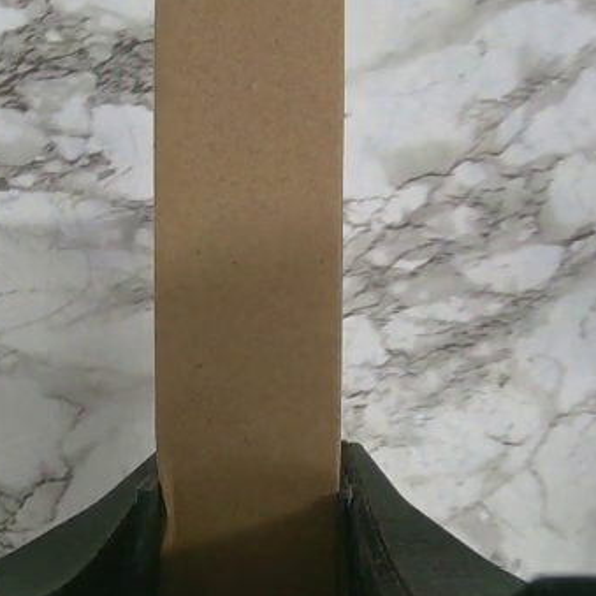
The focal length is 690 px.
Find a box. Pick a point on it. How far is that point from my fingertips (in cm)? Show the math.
Where the fingertips would meet: pixel (259, 457), depth ≈ 14.9 cm
Box: pixel (248, 79), depth ≈ 10.4 cm
Ahead = object depth - fingertip depth = 10.4 - 14.9 = -4.5 cm
Right of the fingertips ≈ 0.0 cm
Down from the fingertips ≈ -6.2 cm
Straight-line distance = √(ahead² + right² + down²) = √((-4.5)² + 0.0² + (-6.2)²) = 7.7 cm
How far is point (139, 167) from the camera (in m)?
0.303
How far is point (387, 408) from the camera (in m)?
0.363
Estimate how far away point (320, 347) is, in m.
0.110
